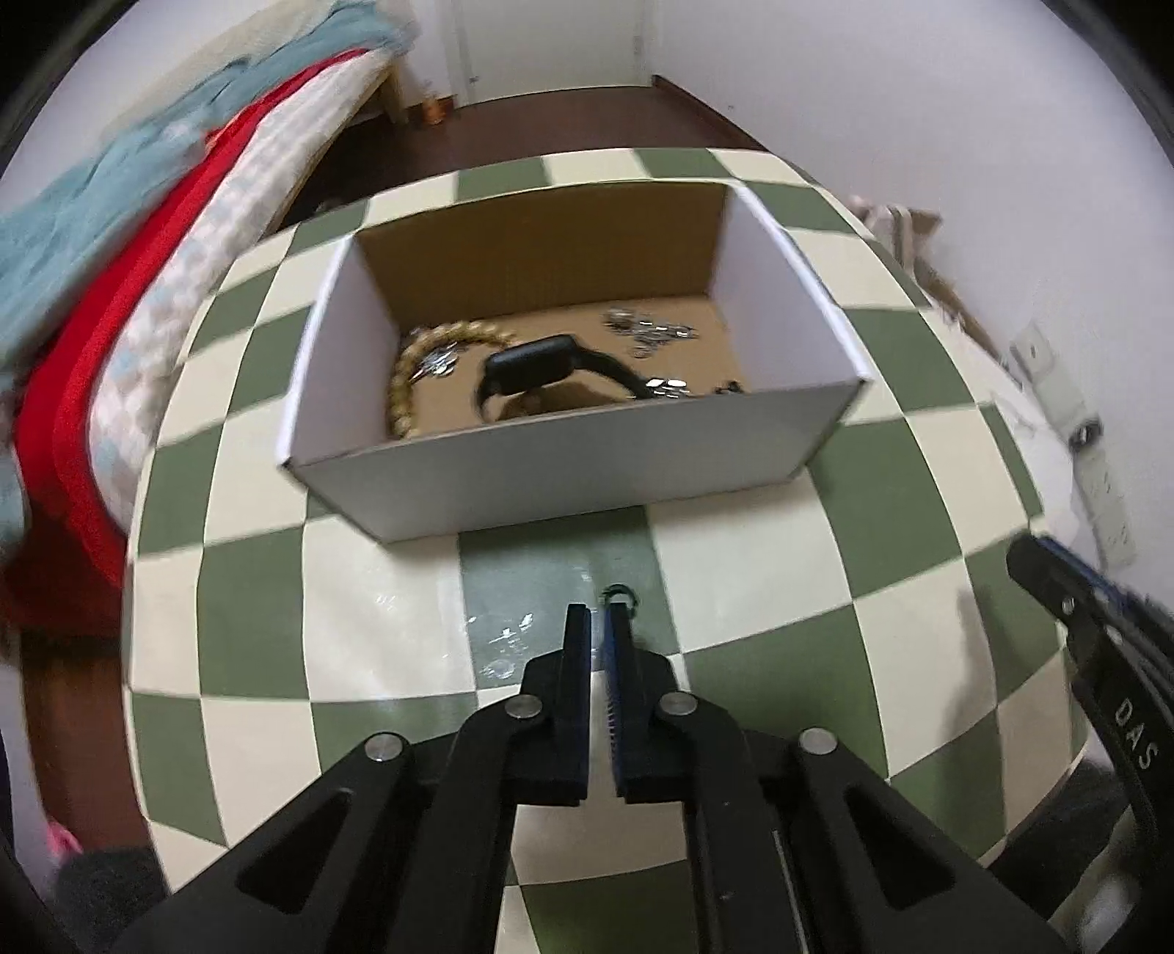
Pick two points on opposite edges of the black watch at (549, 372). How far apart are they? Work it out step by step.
True size ≈ 5.2 cm
Edges: (479, 382), (623, 363)
Size in the image = √((623 − 479)² + (382 − 363)²) = 145 px
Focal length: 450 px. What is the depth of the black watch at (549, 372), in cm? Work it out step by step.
Distance from the camera = focal length × true size ÷ size in the image = 450 × 5.2 ÷ 145 = 16.1 cm
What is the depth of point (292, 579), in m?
0.156
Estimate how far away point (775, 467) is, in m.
0.154
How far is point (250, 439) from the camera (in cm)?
18.5
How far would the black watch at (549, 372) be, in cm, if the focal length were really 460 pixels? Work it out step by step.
Distance from the camera = focal length × true size ÷ size in the image = 460 × 5.2 ÷ 145 = 16.5 cm
